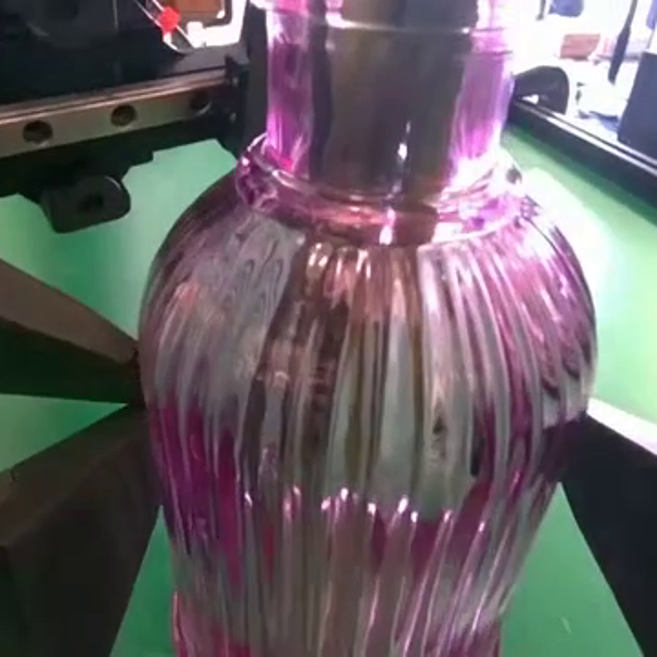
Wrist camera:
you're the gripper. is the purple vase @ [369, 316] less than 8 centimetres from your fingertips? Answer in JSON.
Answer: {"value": true}
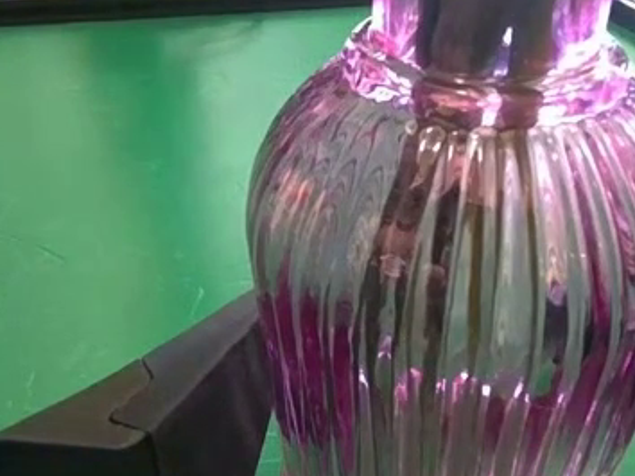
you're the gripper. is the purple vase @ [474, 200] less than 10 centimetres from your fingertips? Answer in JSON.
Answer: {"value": true}
